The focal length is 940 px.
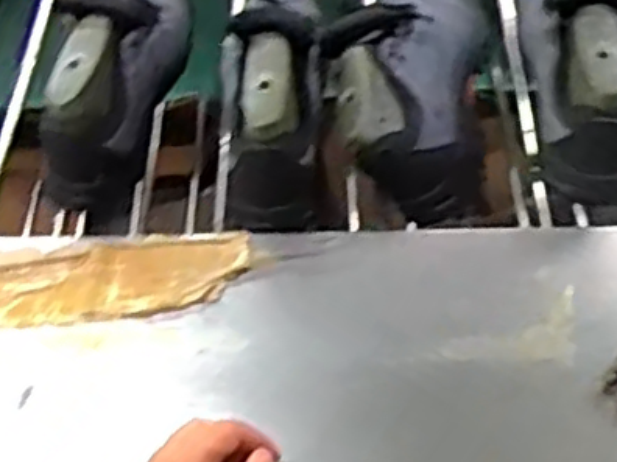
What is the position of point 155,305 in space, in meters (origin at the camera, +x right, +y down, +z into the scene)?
(-0.121, 0.057, 0.740)

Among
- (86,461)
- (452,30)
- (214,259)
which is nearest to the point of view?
(86,461)

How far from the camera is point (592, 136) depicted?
2.659ft

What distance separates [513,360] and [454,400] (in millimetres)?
55

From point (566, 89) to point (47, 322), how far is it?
1.533 ft

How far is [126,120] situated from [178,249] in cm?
13.7

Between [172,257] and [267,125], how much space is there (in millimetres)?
133

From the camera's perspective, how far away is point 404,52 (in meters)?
0.83

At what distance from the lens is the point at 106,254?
768 mm

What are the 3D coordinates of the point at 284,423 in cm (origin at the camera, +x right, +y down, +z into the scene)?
(-1.8, 13.6, 68.8)

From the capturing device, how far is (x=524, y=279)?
74.3 centimetres

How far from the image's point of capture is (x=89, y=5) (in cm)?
81.9

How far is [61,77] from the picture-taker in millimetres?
778

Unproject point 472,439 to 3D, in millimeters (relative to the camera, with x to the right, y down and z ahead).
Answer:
(114, 143, 677)

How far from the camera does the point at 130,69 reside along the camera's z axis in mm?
814

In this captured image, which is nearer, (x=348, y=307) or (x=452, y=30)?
(x=348, y=307)

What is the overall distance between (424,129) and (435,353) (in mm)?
193

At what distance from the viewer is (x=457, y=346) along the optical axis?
714 mm

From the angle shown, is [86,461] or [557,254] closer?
[86,461]

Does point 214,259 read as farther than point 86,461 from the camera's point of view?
Yes

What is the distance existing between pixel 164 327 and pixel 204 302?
0.04 metres

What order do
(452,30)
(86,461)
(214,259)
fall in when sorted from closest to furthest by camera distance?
(86,461), (214,259), (452,30)

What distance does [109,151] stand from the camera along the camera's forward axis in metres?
0.81
